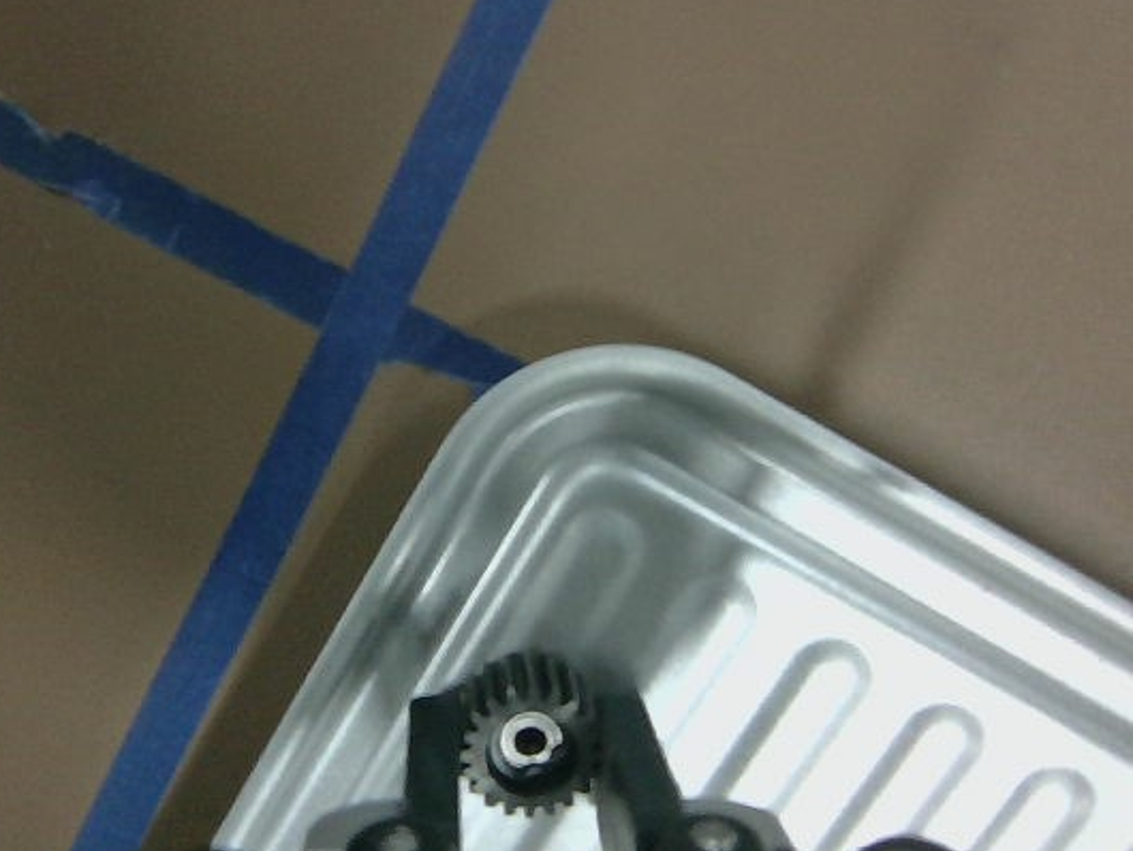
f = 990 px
Is the gear's width under 4 cm? Return a boolean. -> true
How far off is the gear from whoever took this picture? -> 14.1 cm.
i need the depth for the silver ribbed tray -> Depth: 15.0 cm.
Find the distance between the gear located at (x=531, y=721) and the silver ribbed tray located at (x=860, y=663). -> I'd say 5.2 cm.
